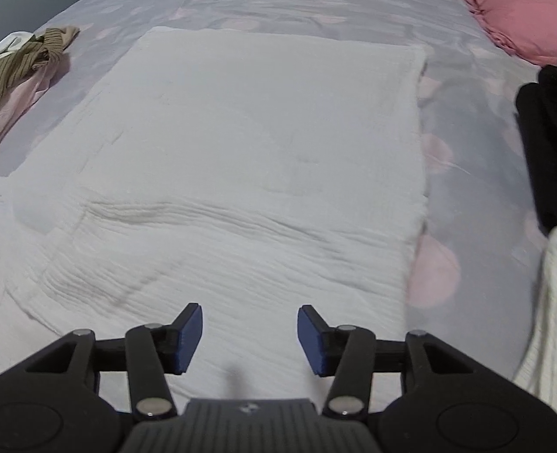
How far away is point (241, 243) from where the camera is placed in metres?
0.268

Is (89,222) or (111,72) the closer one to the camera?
(89,222)

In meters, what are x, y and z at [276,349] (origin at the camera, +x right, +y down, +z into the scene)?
(0.000, 0.087, 0.221)

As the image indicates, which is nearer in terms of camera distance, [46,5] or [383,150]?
[383,150]

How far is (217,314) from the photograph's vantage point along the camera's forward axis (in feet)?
0.775

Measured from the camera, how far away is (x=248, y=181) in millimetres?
307

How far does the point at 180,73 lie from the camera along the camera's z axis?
16.83 inches

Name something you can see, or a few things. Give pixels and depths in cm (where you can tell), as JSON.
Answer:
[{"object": "white crinkled garment", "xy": [256, 150], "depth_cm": 33.0}, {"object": "pink pillow", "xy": [527, 22]}]

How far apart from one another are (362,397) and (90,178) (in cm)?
35.3

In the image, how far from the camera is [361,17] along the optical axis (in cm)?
55.1

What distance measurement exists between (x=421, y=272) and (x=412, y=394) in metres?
0.222

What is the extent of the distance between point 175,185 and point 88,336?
24.2 centimetres

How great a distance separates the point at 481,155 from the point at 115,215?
41.2cm

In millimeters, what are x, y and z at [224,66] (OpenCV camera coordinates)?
(-75, -233, 431)

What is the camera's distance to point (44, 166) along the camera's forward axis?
1.113ft

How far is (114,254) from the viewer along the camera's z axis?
0.876ft

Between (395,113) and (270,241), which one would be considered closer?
(270,241)

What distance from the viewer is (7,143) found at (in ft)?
1.269
